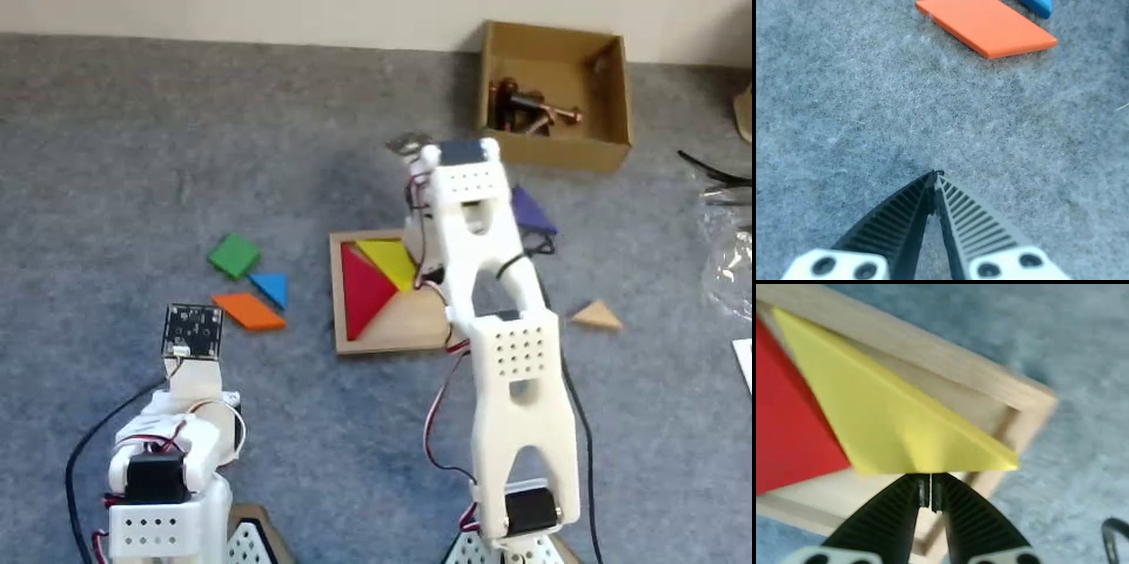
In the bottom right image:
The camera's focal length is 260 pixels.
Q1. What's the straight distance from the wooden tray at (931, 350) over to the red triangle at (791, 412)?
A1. Somewhere around 6.1cm.

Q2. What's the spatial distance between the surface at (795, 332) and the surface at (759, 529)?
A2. Roughly 13.4cm in a straight line.

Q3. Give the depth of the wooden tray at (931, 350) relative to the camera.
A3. I'd say 8.8cm.

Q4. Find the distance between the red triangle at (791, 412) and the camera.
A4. Approximately 10.3cm.

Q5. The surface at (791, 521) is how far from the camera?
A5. It's roughly 13.9cm from the lens.

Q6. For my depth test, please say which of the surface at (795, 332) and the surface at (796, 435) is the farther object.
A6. I'd go with the surface at (796, 435).

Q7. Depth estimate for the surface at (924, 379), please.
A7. 10.0cm or so.

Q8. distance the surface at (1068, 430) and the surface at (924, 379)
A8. Just about 6.3cm.

